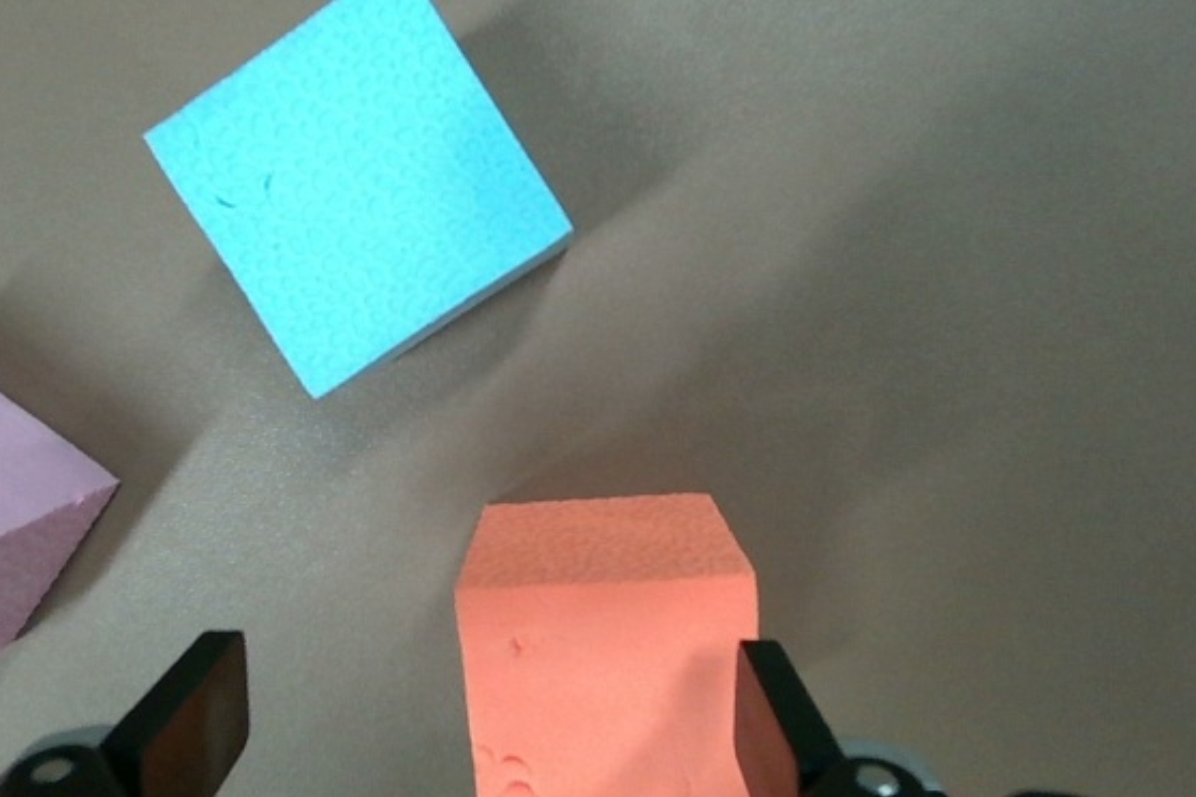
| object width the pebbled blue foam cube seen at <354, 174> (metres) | 0.058 |
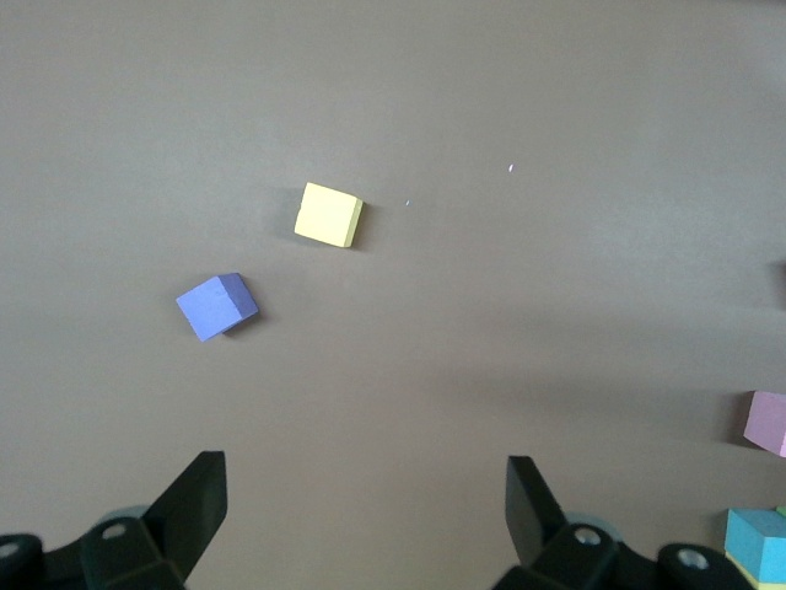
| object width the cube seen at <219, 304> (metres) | 0.078 |
